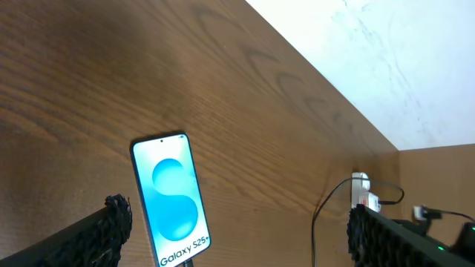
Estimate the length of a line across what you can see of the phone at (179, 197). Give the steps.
True span ≈ 7.3 cm
Edges: (142, 205), (200, 193)
Apparent span = √((200 - 142)² + (205 - 193)²) = 59 px
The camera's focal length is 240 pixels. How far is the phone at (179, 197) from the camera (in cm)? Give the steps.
Distance from the camera = focal length · true span / apparent span = 240 · 7.3 / 59 = 29.7 cm
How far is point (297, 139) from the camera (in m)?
0.511
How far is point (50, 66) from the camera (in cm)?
23.8
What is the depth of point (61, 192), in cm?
23.0
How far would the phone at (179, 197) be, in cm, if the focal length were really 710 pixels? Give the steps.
Distance from the camera = focal length · true span / apparent span = 710 · 7.3 / 59 = 87.8 cm
